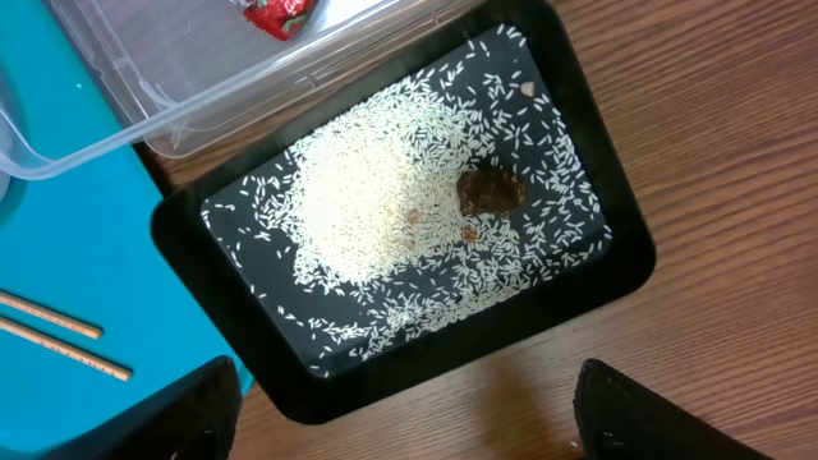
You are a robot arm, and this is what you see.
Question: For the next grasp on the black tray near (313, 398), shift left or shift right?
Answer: The black tray near (313, 398)? left.

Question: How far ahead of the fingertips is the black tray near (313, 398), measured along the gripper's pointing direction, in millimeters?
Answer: Still 162 millimeters.

